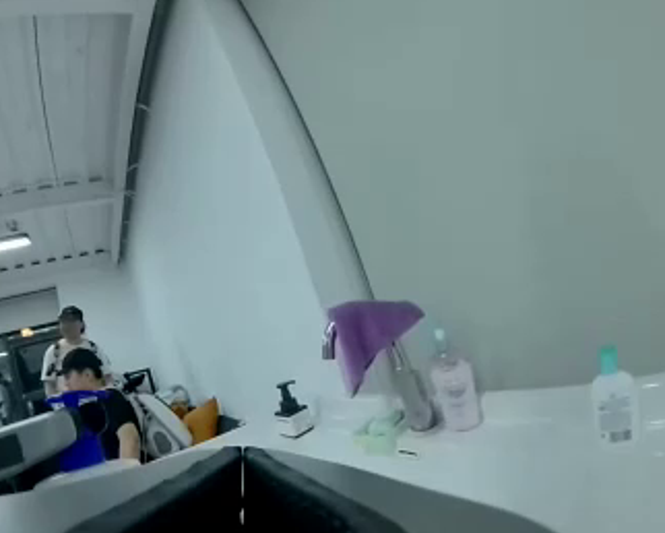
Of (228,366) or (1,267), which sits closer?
(228,366)

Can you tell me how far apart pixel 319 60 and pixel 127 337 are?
3.802 metres

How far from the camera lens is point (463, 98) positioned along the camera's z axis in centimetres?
64.7

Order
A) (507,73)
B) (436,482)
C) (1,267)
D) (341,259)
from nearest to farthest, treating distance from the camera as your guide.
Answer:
(436,482) < (507,73) < (341,259) < (1,267)

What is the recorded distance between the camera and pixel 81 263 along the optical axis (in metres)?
3.218

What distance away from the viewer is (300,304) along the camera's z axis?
2.875 ft

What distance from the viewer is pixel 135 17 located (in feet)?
3.674

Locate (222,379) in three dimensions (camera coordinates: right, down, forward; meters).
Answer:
(-0.548, 0.578, 1.452)

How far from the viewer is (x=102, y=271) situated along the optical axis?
3.369m

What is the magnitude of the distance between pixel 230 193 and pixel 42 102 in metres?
1.671

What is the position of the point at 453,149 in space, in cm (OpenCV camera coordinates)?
(27.4, -25.8, 69.2)

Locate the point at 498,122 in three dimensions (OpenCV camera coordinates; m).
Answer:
(0.345, -0.289, 0.609)

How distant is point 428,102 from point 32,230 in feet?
12.410

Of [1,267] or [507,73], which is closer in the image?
[507,73]

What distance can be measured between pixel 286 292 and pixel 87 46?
184.0 cm

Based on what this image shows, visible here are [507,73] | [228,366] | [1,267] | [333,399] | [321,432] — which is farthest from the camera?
[1,267]

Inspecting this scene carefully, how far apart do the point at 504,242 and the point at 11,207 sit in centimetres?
333.2

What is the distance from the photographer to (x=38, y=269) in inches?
112.31

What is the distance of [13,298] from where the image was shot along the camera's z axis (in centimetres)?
264.3

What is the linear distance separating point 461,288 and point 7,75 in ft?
7.903

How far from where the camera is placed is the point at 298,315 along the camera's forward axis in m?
0.894

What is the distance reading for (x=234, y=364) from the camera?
130.9 cm

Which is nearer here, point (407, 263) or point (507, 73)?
point (507, 73)
